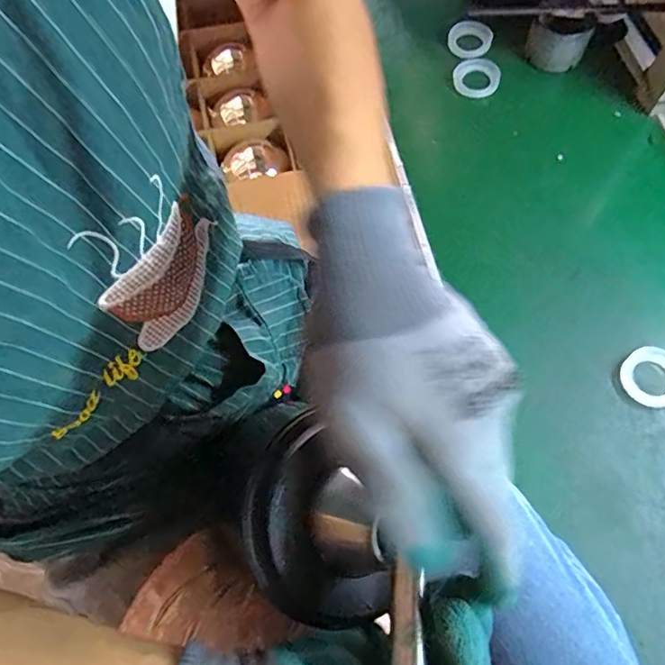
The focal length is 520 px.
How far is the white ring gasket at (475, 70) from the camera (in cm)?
67.3
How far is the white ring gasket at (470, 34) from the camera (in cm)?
70.3
